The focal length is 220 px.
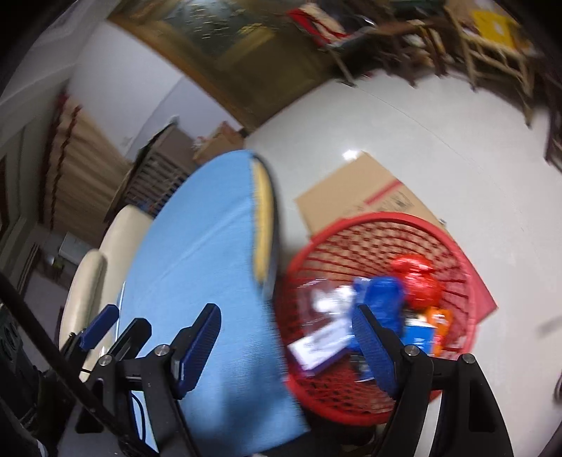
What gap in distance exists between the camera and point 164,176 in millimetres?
1953

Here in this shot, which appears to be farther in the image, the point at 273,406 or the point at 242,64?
the point at 242,64

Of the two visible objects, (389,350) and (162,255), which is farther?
(162,255)

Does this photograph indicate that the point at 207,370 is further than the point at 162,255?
No

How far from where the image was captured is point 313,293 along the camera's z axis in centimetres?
30.2

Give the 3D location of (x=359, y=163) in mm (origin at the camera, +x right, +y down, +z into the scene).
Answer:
(183, -202, 472)

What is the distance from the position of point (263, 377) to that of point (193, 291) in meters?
0.195

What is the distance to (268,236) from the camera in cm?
27.4

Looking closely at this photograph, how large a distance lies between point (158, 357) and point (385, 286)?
0.233 meters

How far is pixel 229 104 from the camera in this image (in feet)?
6.736

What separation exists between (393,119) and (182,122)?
2288mm

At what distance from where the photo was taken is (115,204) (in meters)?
1.949

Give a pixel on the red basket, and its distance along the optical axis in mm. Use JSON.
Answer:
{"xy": [432, 232], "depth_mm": 196}

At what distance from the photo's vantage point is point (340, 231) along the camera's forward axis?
0.277 meters

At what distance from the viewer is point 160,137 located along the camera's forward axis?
5.816ft

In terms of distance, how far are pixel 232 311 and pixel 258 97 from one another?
258.6cm

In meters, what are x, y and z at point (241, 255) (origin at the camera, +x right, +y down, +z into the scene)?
(-0.057, 0.011, 0.290)

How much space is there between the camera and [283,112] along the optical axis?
2178 mm
